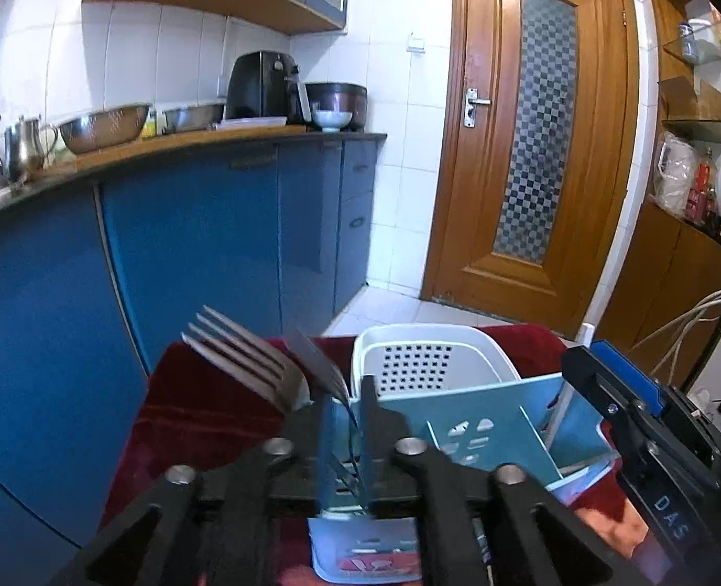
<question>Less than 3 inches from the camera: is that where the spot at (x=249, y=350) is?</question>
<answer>No</answer>
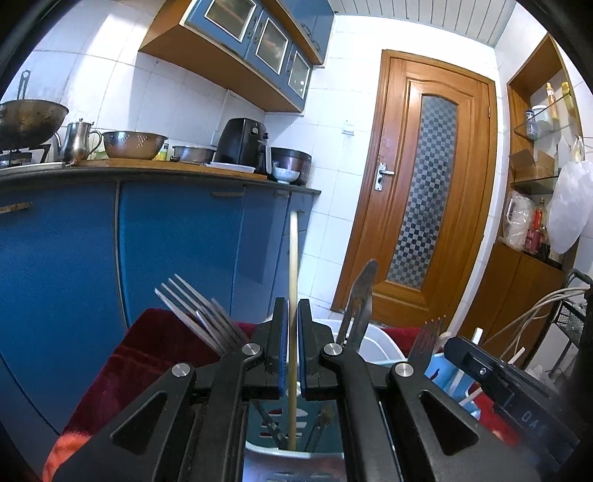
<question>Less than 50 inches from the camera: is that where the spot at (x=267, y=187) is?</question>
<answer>Yes</answer>
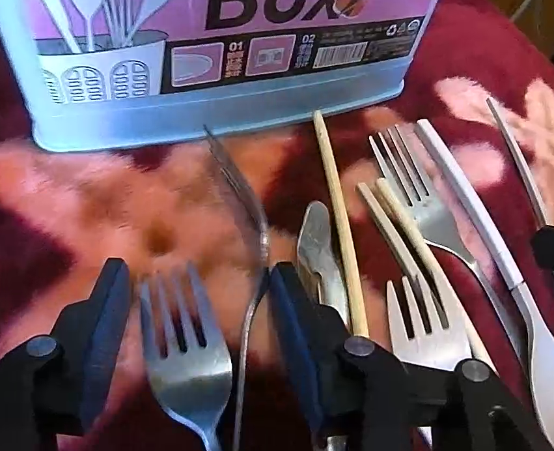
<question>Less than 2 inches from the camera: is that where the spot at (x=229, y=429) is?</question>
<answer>No</answer>
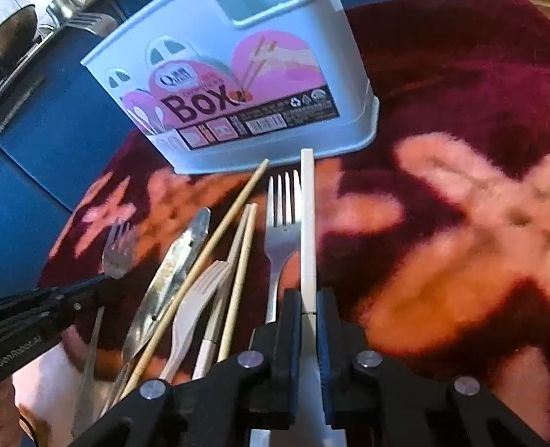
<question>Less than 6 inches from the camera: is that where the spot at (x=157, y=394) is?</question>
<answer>Yes</answer>
